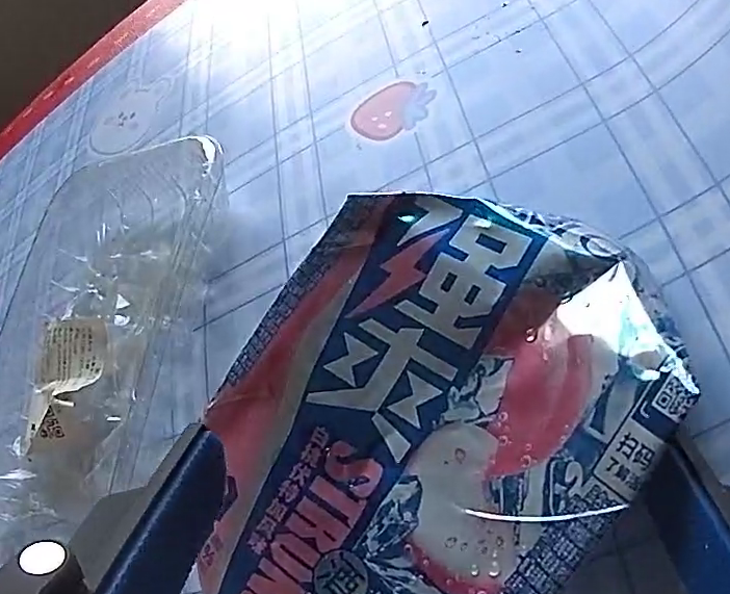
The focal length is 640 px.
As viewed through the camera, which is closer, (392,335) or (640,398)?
(640,398)

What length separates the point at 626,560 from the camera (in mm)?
113

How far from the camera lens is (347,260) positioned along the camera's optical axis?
14.4cm

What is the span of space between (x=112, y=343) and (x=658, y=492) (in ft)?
0.626

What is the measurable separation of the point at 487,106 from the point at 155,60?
22.6 cm

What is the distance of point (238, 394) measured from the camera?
0.484 ft

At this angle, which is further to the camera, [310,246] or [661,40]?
[310,246]

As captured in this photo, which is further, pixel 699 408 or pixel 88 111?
pixel 88 111

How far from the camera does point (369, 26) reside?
232mm

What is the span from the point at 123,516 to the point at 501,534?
0.065 metres

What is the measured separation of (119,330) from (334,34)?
0.142 m

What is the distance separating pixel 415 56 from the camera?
209 millimetres

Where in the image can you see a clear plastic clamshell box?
[109,315]

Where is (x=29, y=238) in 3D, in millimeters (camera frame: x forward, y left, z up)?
(322, 188, 29)

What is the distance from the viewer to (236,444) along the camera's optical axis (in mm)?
145

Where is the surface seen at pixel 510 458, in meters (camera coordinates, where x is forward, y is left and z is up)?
(0.113, -0.026, -0.030)

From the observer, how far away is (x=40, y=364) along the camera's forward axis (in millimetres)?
235

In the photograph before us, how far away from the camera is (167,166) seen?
232mm
